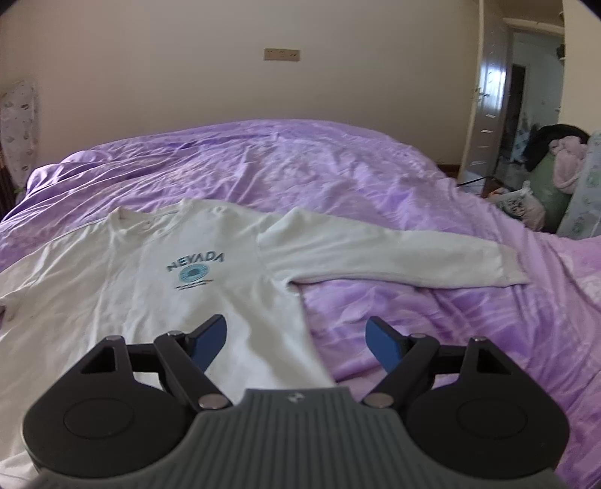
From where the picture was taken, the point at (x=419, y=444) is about 41 millimetres away.
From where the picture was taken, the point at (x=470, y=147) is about 2239 millimetres away.
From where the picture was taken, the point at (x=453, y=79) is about 1972 millimetres away.
